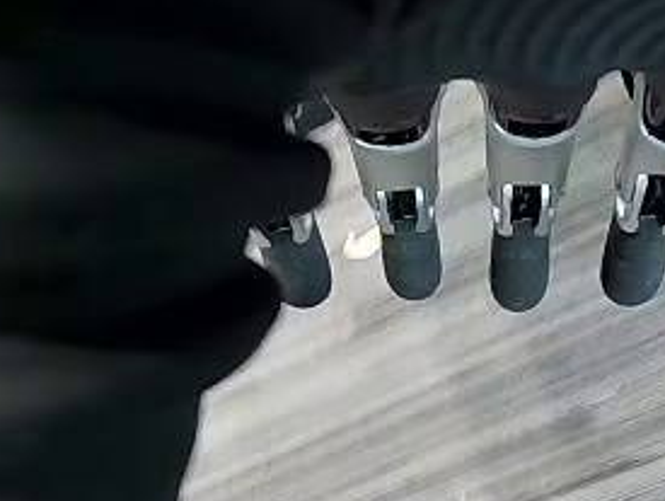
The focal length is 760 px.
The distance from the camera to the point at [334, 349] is 75.9cm.
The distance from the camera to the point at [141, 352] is 6.8cm.
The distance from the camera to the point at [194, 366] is 7.3cm.
